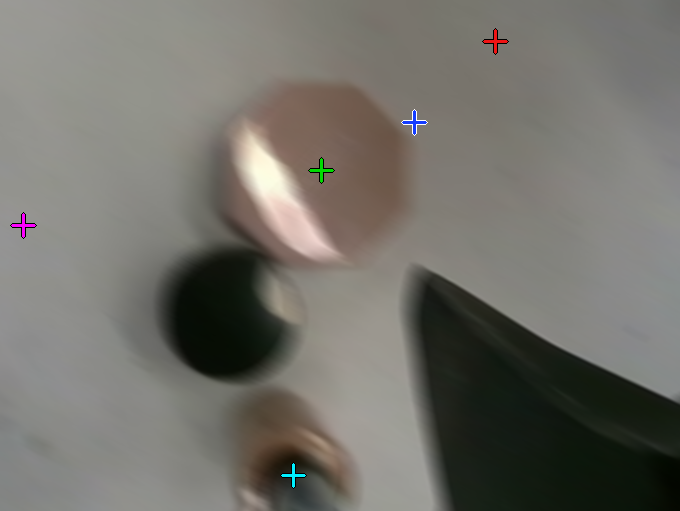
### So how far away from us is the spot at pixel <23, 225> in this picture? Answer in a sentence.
Relative to the camera, the spot at pixel <23, 225> sits at a depth of 27.7 cm.

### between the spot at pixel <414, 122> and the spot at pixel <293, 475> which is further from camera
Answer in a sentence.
Between the spot at pixel <414, 122> and the spot at pixel <293, 475>, the one lying at greater depth is the spot at pixel <414, 122>.

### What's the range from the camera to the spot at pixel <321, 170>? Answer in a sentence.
From the look of it, the spot at pixel <321, 170> is 27.0 cm from the camera.

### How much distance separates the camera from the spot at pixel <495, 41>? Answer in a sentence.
From the look of it, the spot at pixel <495, 41> is 30.8 cm from the camera.

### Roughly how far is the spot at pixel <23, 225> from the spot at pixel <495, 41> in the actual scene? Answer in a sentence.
The 3D distance between the spot at pixel <23, 225> and the spot at pixel <495, 41> comes to 19.1 cm.

